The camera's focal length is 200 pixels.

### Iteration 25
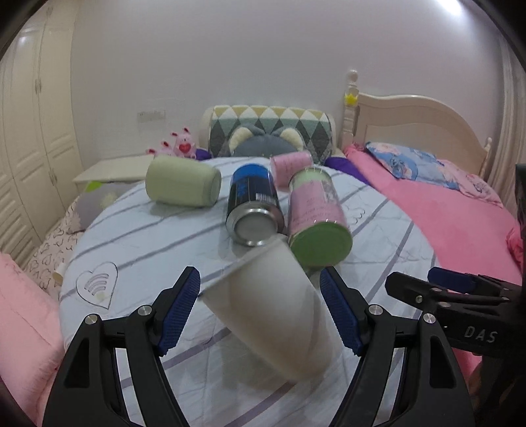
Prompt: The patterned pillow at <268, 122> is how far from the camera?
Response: 98.1 cm.


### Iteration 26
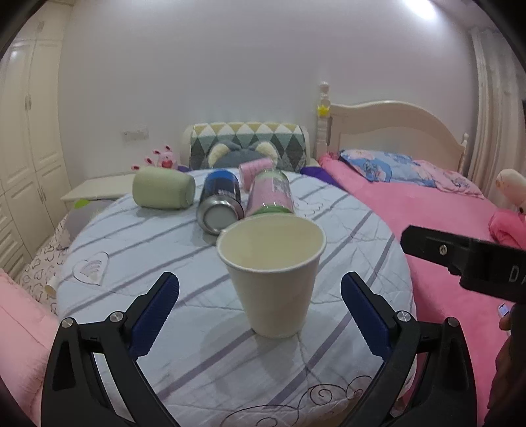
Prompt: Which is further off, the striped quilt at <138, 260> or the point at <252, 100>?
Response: The point at <252, 100>.

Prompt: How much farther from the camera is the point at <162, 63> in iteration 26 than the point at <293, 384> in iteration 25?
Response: 82.7 cm.

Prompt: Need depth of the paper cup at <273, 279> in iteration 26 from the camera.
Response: 10.6 cm.

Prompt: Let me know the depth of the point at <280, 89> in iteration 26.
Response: 107.2 cm.

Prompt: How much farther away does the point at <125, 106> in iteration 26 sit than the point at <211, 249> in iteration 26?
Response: 80.7 cm.

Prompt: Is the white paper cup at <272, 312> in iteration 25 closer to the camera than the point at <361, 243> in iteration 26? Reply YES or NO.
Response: YES.

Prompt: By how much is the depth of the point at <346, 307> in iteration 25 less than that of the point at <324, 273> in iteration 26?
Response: 13.7 cm.

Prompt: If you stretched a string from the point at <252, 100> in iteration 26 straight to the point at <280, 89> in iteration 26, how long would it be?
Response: 18.8 cm.

